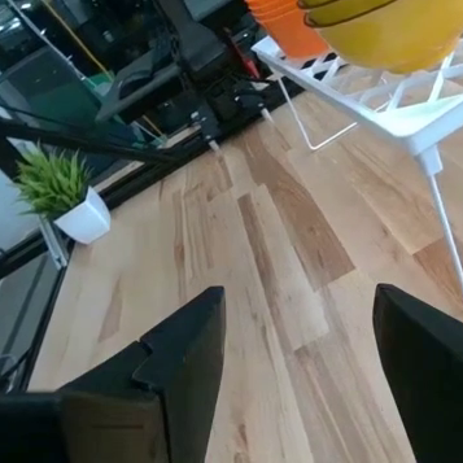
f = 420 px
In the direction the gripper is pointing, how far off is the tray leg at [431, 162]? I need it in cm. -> about 12.1 cm
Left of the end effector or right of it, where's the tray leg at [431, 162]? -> right
